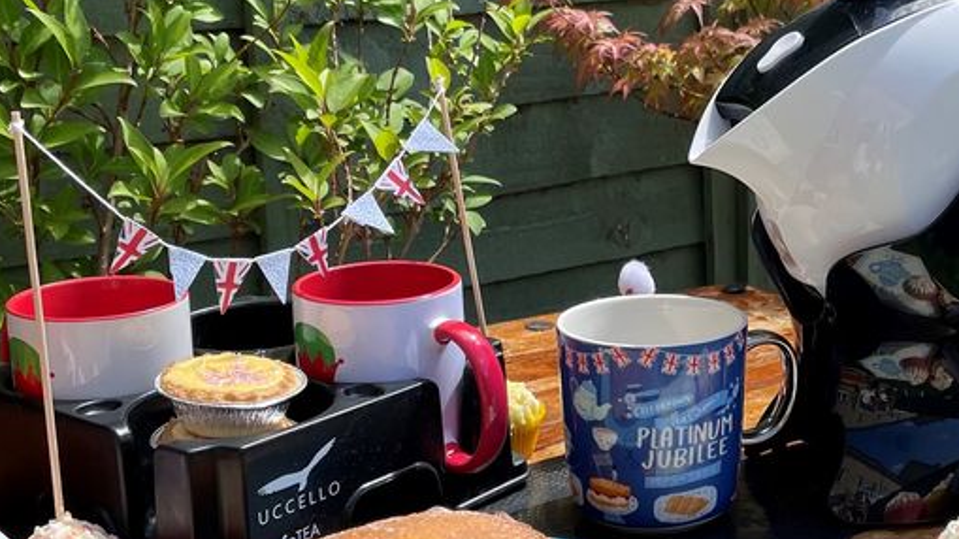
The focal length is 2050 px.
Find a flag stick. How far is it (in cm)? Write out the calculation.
Position in the image: (38, 310)
Edge pixels: (16, 114), (61, 513)
Size in pixels = sqrt((61 - 16)**2 + (513 - 114)**2) = 402 px
Real size ~ 18.1 cm
Depth = focal length * real size / size in pixels = 2050 * 18.1 / 402 = 92.3 cm
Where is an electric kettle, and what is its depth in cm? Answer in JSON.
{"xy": [933, 204], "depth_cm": 95.7}
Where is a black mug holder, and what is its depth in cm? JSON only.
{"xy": [225, 477], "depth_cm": 92.0}
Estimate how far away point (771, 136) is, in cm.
96.8
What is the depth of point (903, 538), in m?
0.990
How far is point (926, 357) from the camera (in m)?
0.989
